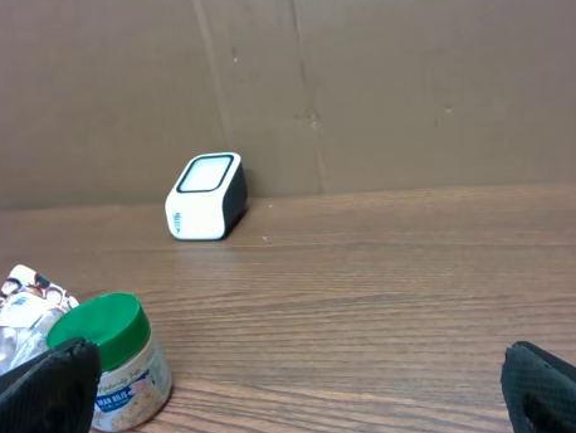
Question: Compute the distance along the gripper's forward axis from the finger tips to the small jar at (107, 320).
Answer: 162 mm.

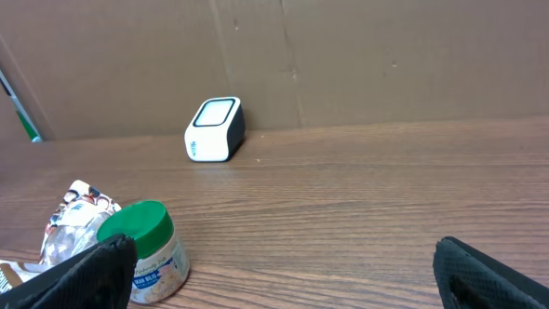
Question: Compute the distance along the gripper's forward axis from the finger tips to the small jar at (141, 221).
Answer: 162 mm.

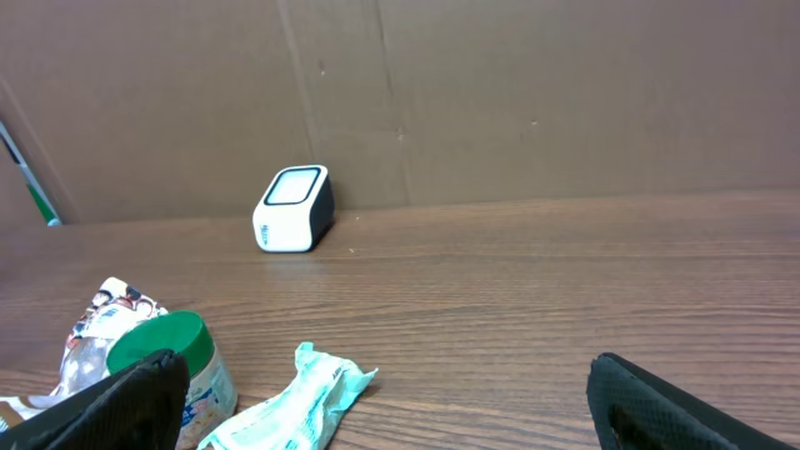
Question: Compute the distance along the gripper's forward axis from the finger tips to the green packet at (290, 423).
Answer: 122 mm.

